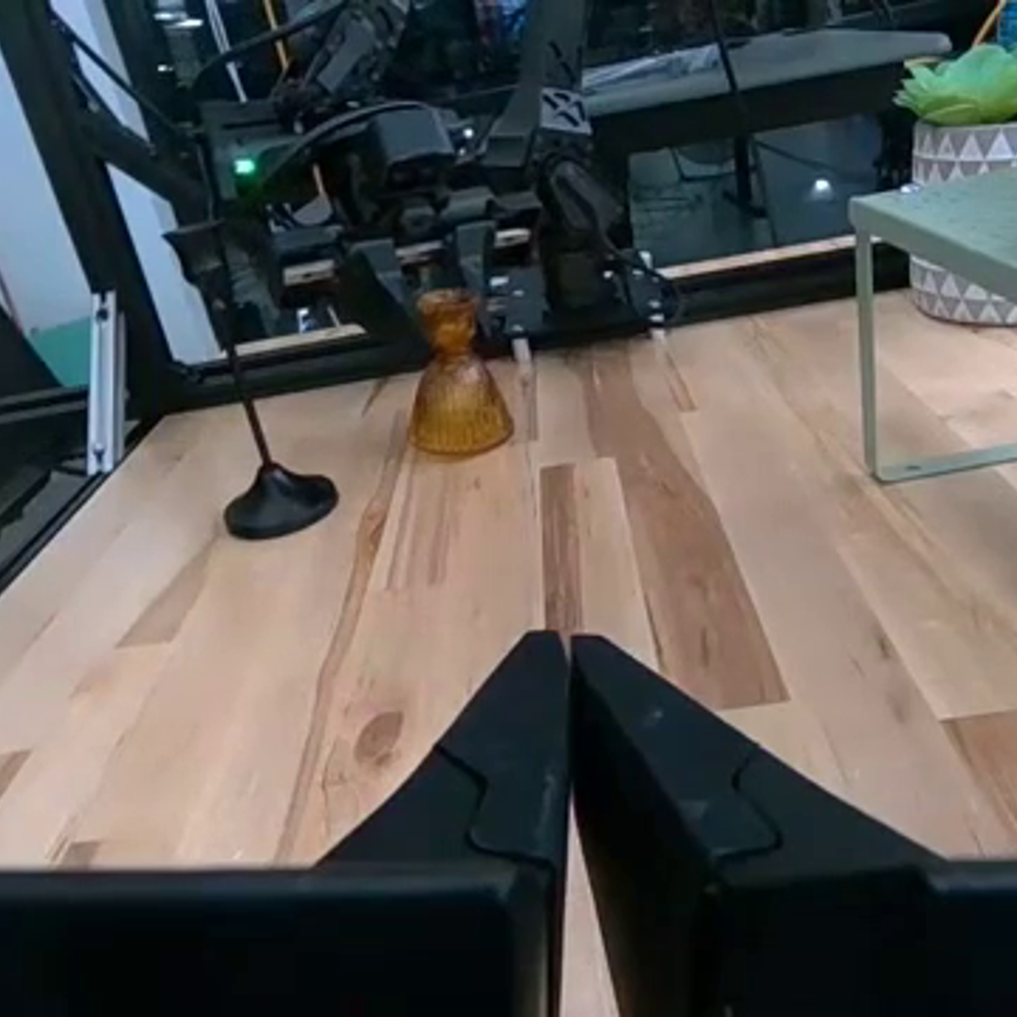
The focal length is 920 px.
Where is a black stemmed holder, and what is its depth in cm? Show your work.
Pixel: (289, 498)
Edge pixels: (188, 229), (289, 532)
Span in the image = sqrt((289 - 188)^2 + (532 - 229)^2) = 319 px
True span: about 17.9 cm
Depth = focal length * true span / span in the image = 920 * 17.9 / 319 = 51.6 cm
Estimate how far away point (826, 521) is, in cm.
43.8
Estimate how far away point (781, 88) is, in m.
1.00
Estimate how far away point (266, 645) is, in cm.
43.4
